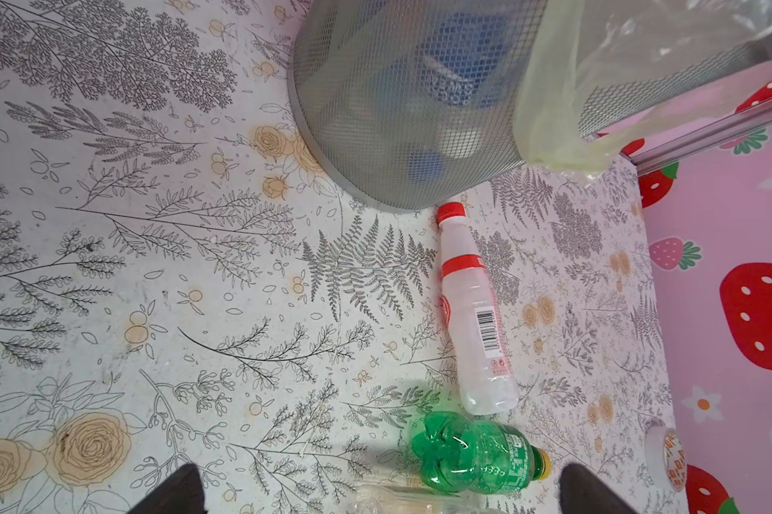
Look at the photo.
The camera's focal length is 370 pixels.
Distance between end-effector fingertips and the bin at (387, 73) (cm)? About 23.0 cm from the bin at (387, 73).
